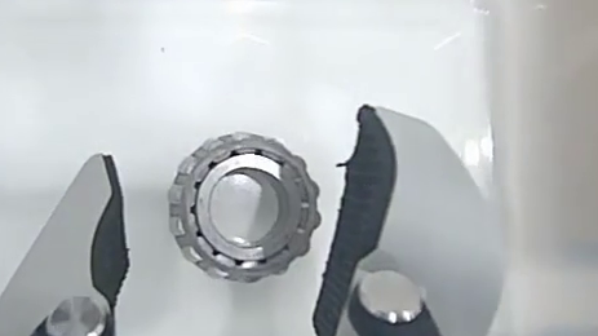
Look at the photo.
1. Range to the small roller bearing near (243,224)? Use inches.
6.2 inches
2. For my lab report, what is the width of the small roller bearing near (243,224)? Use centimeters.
3.7 centimeters
